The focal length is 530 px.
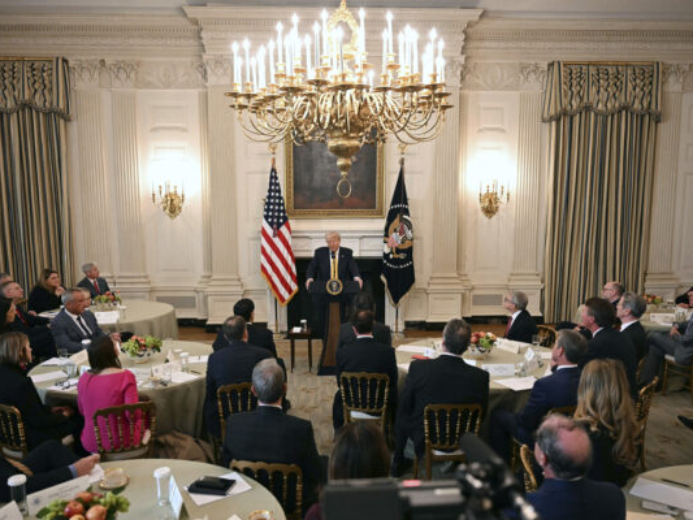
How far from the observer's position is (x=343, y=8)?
375cm

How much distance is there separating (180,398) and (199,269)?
4.60 m

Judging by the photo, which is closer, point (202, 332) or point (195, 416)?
point (195, 416)

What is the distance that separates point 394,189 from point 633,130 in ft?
12.6

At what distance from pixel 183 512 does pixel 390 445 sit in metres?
2.59

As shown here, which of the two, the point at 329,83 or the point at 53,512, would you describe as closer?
the point at 53,512

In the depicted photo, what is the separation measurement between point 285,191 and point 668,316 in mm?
5405

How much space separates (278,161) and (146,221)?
7.65 ft

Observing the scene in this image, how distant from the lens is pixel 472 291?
877cm

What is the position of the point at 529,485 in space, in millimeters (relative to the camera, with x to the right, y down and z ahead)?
(960, 1183, 2819)

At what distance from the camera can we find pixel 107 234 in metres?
8.28

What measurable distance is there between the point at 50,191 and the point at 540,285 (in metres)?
7.85

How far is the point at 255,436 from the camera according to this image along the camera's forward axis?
2710 millimetres

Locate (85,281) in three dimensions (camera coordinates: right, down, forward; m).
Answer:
(-3.38, 0.28, 6.80)

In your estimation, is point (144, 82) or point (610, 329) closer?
point (610, 329)

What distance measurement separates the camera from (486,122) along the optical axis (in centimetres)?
844

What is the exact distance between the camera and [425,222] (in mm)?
8371

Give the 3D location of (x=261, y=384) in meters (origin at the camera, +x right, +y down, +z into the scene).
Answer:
(-0.44, 0.65, 2.78)

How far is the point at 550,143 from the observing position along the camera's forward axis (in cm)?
850

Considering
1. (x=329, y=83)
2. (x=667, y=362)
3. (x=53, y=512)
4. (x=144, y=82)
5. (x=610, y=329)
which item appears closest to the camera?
(x=53, y=512)

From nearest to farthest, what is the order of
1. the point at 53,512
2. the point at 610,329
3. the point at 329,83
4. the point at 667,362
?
the point at 53,512 < the point at 329,83 < the point at 610,329 < the point at 667,362

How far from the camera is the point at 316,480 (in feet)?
9.30

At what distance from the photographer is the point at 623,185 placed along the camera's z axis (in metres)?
8.55
